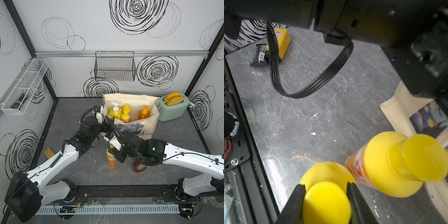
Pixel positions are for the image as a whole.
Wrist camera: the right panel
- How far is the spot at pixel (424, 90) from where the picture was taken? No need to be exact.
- 0.07 m
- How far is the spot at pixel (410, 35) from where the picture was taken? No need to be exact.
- 0.08 m
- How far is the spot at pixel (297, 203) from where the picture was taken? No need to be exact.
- 0.07 m
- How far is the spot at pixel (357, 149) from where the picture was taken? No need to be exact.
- 0.32 m
